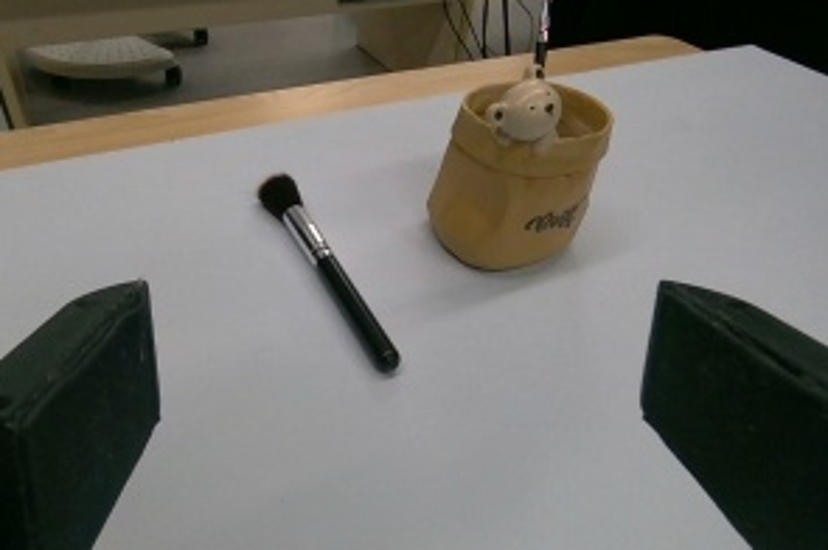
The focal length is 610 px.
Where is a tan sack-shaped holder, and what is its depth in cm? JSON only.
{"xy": [517, 183], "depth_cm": 29.1}
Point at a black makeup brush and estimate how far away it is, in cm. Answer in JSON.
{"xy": [326, 270], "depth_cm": 30.8}
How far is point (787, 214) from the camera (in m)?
0.383
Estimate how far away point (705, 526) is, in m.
0.221
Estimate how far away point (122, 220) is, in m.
0.348
